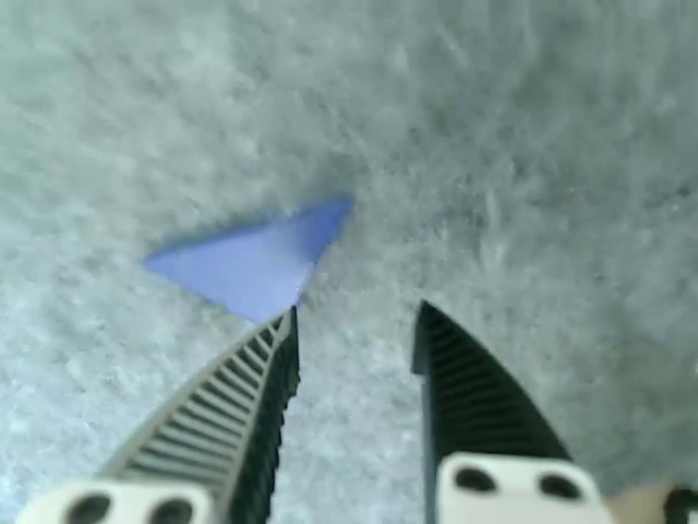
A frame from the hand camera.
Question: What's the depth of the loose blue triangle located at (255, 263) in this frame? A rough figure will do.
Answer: About 0.13 m

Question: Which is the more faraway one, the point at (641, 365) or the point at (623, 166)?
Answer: The point at (641, 365)

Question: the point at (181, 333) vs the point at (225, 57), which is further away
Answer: The point at (181, 333)

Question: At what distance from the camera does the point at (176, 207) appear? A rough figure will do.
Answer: About 0.13 m

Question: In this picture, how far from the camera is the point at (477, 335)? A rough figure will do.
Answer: About 0.15 m

